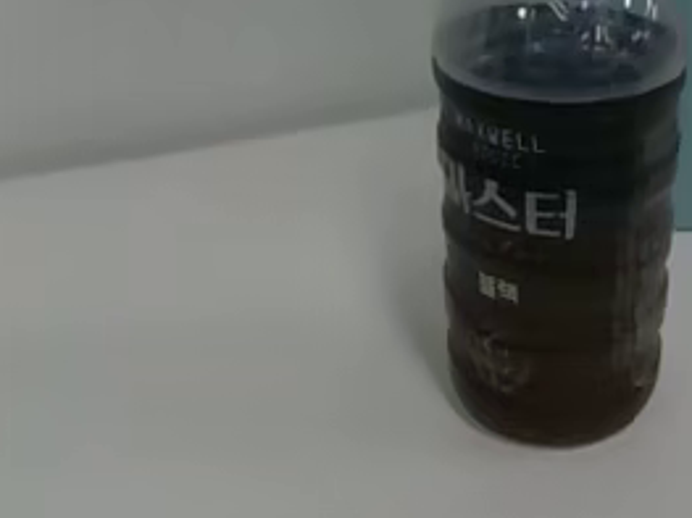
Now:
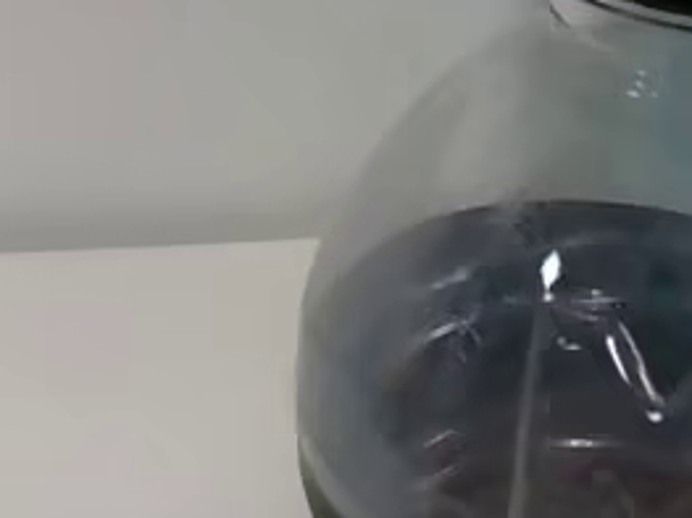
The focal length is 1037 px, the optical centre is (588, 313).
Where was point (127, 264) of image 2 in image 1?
[205, 158]
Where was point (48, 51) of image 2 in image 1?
[140, 18]
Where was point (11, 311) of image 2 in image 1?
[144, 191]
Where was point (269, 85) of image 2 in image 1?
[283, 25]
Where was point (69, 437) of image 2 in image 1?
[216, 245]
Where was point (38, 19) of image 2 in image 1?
out of view
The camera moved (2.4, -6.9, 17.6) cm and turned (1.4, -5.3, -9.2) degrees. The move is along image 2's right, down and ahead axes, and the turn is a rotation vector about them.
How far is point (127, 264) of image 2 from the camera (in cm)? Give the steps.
In image 1: (205, 158)
Lens distortion: small
With the camera's turn undone = (205, 158) rotated by (-1.4, 5.3, 9.2) degrees = (338, 138)
Disparity in x = 338 - 127 = 211 px
Pixels from centre = 338 - 588 = -250 px
Depth = (focal length * move right - pixels from centre * move ahead) / disparity = (1037 * 2.4 - (-250) * 17.6) / 211 = (2488.8 - (-4400)) / 211 = 6888.8 / 211 = 32.6 cm
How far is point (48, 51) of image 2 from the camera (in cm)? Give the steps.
In image 1: (140, 18)
Lens distortion: small
With the camera's turn undone = (140, 18) rotated by (-1.4, 5.3, 9.2) degrees = (300, -3)
Disparity in x = 300 - 48 = 252 px
Pixels from centre = 300 - 588 = -288 px
Depth = (focal length * move right - pixels from centre * move ahead) / disparity = (1037 * 2.4 - (-288) * 17.6) / 252 = (2488.8 - (-5068.8)) / 252 = 7557.6 / 252 = 30.0 cm
